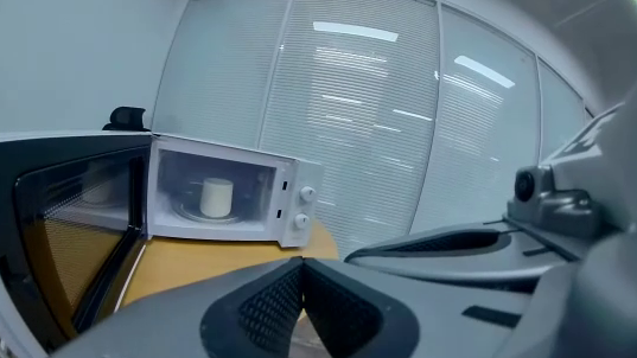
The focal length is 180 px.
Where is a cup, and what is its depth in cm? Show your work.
Position in the image: (215, 197)
Edge pixels: (200, 196), (231, 201)
Size in pixels = √((231 - 200)² + (201 - 196)²) = 31 px
Actual size ≈ 8.5 cm
Distance from the camera = focal length · actual size / size in pixels = 180 · 8.5 / 31 = 49.4 cm
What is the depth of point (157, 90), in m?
1.405
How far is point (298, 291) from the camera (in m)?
0.095
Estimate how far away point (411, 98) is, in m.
1.003
